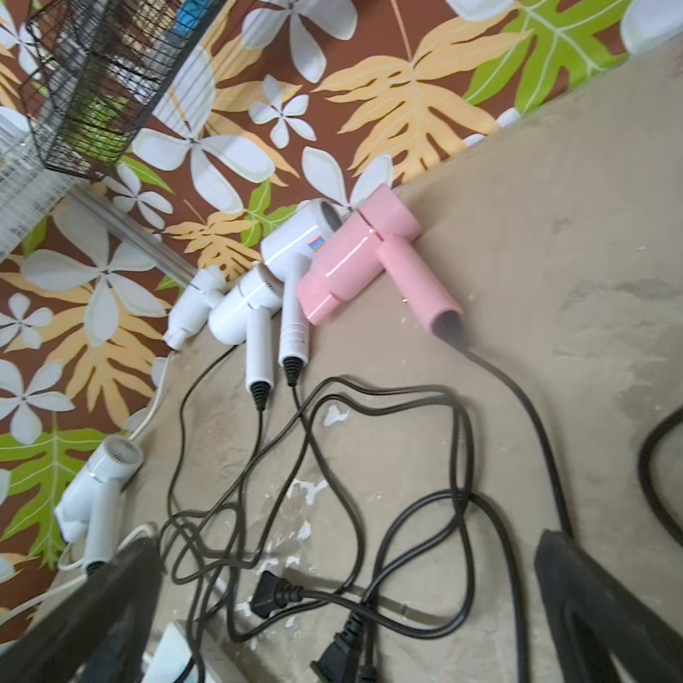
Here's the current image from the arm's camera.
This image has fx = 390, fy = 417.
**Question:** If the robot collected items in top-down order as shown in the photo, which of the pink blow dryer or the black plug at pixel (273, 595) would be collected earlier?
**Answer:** the pink blow dryer

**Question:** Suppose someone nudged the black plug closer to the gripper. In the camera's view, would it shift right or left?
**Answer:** right

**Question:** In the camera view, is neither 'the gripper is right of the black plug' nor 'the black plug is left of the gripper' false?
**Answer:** yes

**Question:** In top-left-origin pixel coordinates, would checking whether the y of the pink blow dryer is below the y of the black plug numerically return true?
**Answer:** yes

